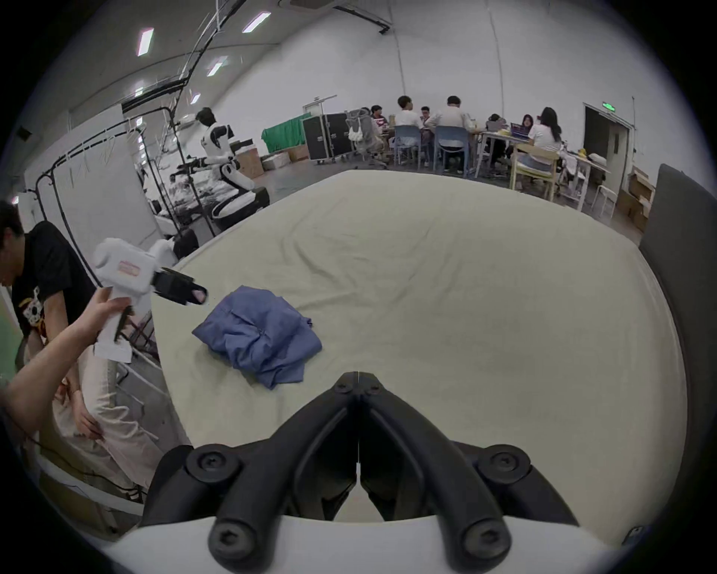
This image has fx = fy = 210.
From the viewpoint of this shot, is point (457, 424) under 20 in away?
Yes.
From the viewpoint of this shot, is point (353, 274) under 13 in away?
No.
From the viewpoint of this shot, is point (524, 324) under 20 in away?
Yes.
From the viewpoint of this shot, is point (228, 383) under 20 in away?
Yes.
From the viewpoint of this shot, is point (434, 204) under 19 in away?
No.
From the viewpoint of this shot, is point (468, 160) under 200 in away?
Yes.
